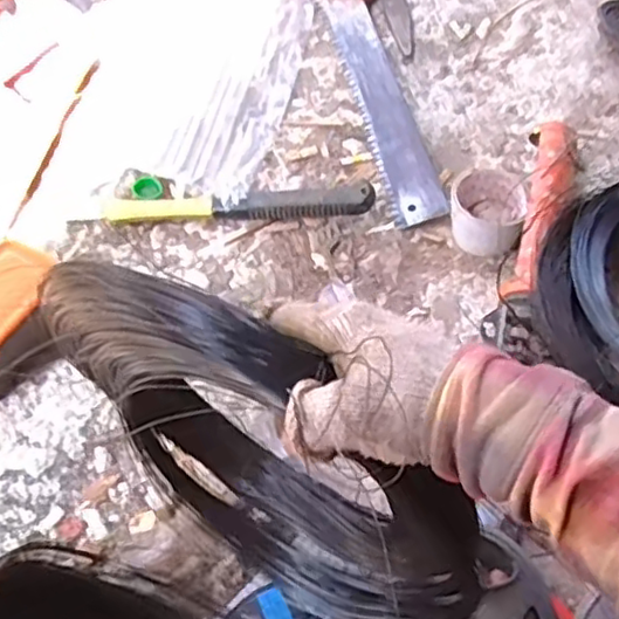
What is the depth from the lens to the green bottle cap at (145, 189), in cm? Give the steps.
Edges: (130, 188), (164, 188)
Real size across the view ≈ 3.7 cm
Size in pixels = 164 - 130 = 34 px
Focal length ≈ 760 px
Depth = focal length × real size / size in pixels = 760 × 3.7 / 34 = 82.7 cm
